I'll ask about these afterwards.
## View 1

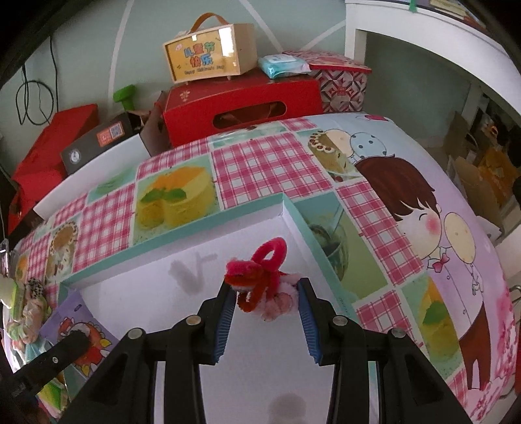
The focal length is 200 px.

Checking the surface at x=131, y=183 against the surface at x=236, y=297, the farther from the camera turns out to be the surface at x=131, y=183.
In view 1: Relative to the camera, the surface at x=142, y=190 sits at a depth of 0.236 metres.
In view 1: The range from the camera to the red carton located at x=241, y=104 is 0.330 metres.
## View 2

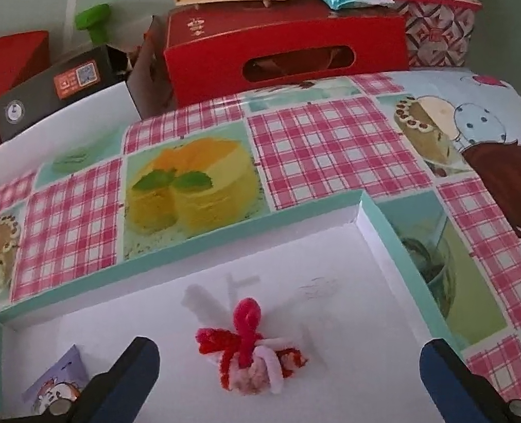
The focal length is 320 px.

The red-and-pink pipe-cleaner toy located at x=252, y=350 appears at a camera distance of 0.145 metres.
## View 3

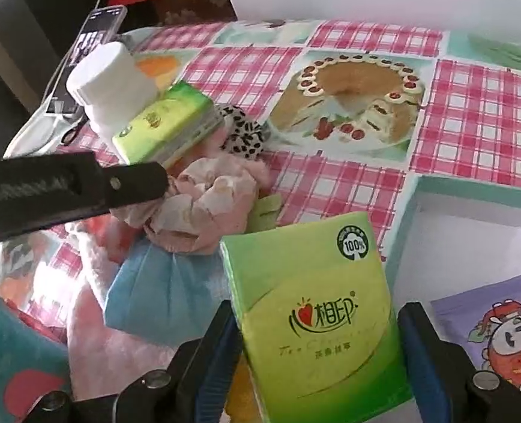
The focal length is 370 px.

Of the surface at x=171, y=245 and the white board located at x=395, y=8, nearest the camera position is the surface at x=171, y=245.
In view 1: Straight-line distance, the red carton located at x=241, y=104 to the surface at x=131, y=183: 0.246 metres.
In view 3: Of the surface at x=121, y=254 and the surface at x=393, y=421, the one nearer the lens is the surface at x=393, y=421.
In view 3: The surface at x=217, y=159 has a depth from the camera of 0.216 metres.
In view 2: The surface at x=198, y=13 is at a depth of 0.423 metres.
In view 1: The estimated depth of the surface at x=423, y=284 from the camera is 0.140 metres.
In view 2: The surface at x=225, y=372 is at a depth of 0.139 metres.
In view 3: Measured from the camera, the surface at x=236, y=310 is 0.097 metres away.
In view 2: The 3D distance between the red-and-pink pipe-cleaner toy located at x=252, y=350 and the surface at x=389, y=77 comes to 0.314 metres.
